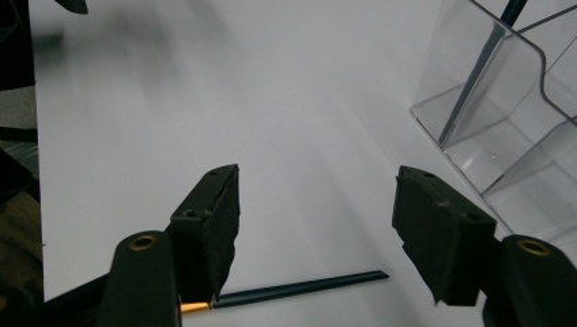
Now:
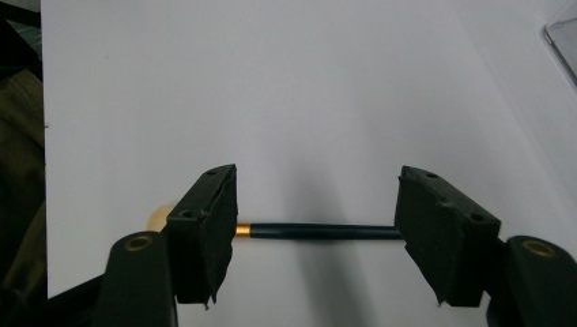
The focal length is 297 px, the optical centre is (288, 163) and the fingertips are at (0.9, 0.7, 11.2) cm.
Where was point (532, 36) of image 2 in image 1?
[404, 114]
